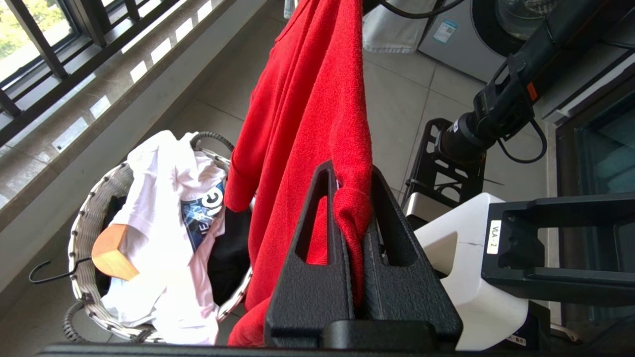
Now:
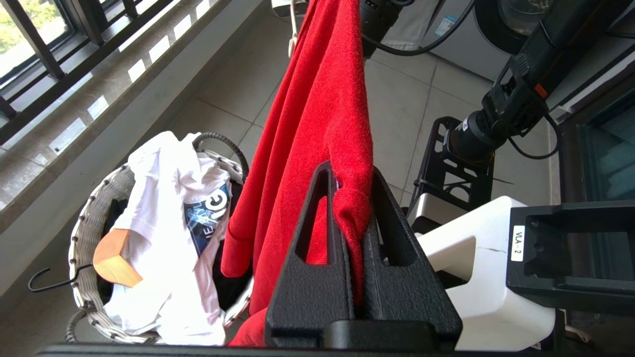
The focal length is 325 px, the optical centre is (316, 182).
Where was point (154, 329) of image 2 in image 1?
[149, 322]
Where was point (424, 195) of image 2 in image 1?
[415, 194]
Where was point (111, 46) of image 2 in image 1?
[114, 48]
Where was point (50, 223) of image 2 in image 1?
[52, 219]
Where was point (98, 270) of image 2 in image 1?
[97, 264]
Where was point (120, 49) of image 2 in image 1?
[122, 51]
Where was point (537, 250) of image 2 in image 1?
[511, 243]
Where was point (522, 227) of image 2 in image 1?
[498, 221]
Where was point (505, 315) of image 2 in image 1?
[480, 305]
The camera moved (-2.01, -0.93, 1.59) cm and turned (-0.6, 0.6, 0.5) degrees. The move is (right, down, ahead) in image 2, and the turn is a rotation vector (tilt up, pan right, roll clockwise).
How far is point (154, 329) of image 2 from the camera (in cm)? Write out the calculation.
Same point in image 1: (149, 322)
Lens distortion: small
With the camera's turn undone = (149, 322) rotated by (0.6, -0.6, -0.5) degrees = (147, 320)
Shift in y = 320 − 329 = -9 px, too small to triangulate
Estimated depth ≈ 55.3 cm
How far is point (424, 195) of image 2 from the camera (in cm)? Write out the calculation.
Same point in image 1: (415, 194)
Lens distortion: small
With the camera's turn undone = (415, 194) rotated by (0.6, -0.6, -0.5) degrees = (411, 190)
Shift in x = 411 − 424 = -13 px
Pixels from centre = 411 − 316 = 95 px
Depth = (focal length × move right − pixels from centre × move ahead) ÷ shift = (325 × (-2.01) − 95 × 1.59) ÷ (-13) = (-653.25 − 151.05) ÷ (-13) = -804.3 ÷ (-13) = 61.9 cm
